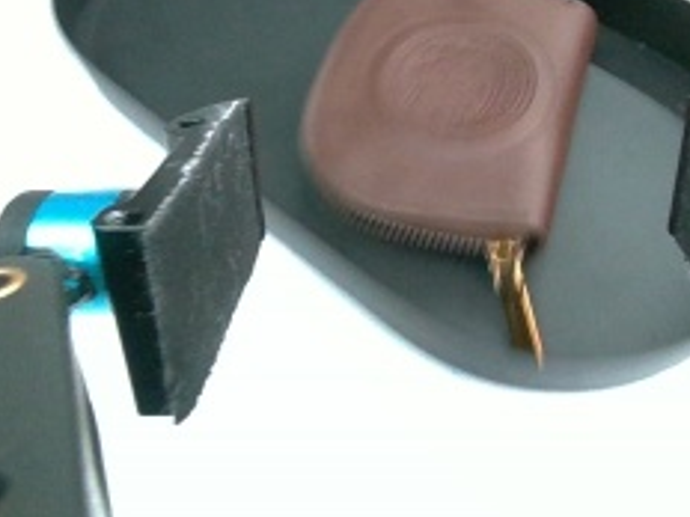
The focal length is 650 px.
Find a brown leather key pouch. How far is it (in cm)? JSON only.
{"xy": [447, 111], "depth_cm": 20.3}
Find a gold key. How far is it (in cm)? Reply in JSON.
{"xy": [516, 304], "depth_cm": 18.7}
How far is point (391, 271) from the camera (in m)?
0.201
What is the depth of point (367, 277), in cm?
18.3
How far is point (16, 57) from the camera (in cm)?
26.6
